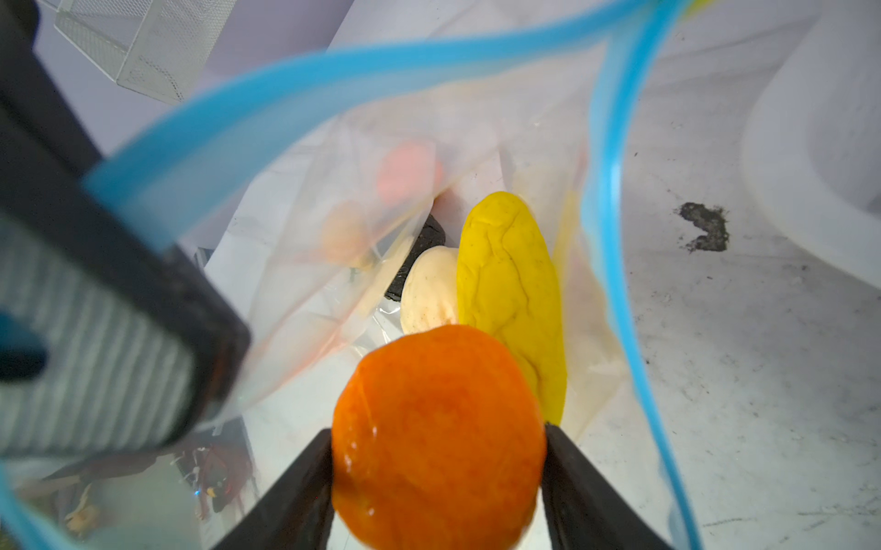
To be in the horizontal centre of the wrist-camera image, the white basket @ <148, 41> would need to be nudged to the right.
For the round orange toy tangerine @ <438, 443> to get to the white basket @ <148, 41>, it must be dragged across the image to the left.
the on-screen vertical direction for getting the round orange toy tangerine to the white basket @ <148, 41> is up
the white basket @ <148, 41> is the destination; in depth from the camera, the round orange toy tangerine goes farther
